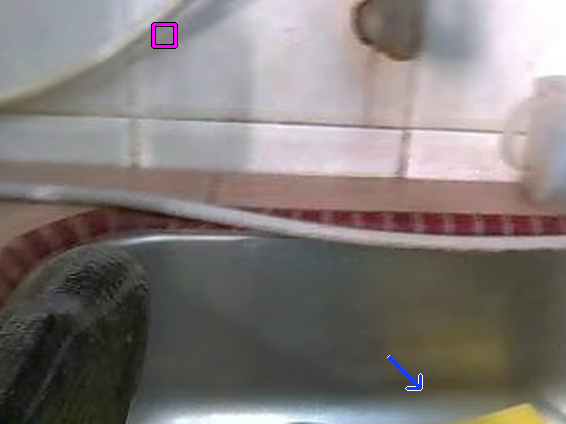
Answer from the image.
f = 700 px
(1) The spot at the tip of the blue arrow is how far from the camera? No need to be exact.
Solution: about 0.46 m
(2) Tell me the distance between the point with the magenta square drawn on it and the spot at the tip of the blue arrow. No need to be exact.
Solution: about 0.29 m
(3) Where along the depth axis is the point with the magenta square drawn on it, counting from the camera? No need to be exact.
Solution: about 0.46 m
